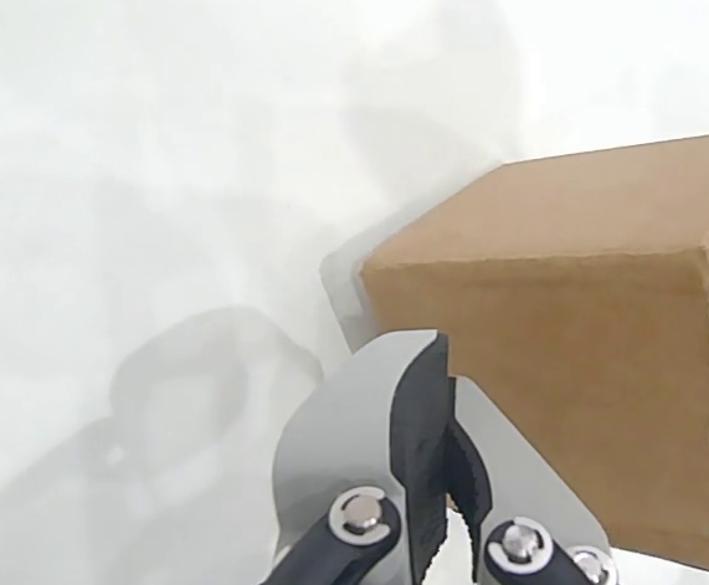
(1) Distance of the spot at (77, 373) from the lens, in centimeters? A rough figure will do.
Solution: About 13 centimeters.
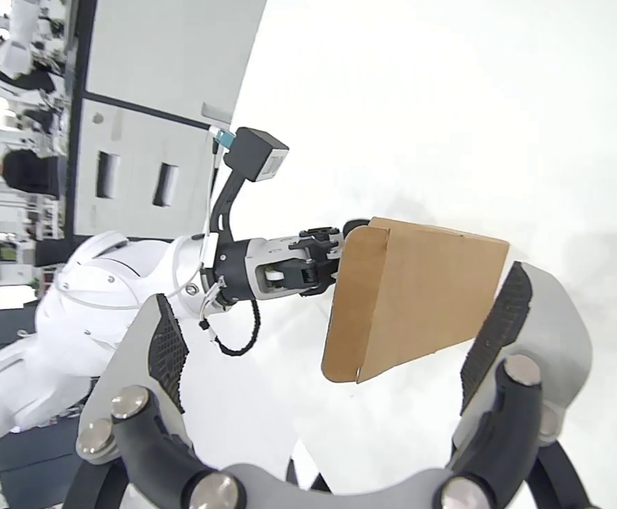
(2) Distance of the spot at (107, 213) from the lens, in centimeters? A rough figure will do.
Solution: About 88 centimeters.
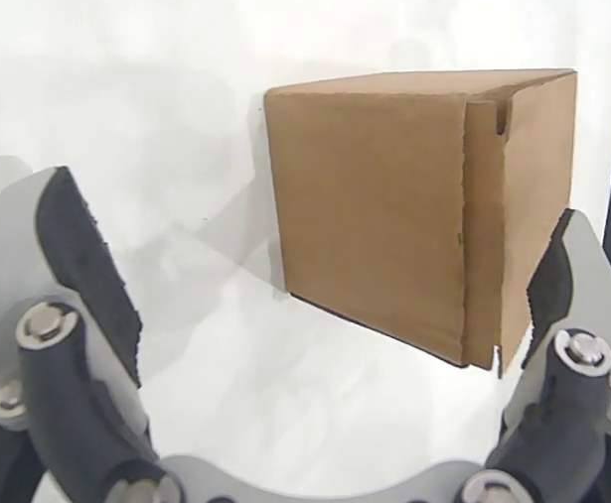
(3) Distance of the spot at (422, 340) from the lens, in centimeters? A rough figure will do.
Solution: About 15 centimeters.
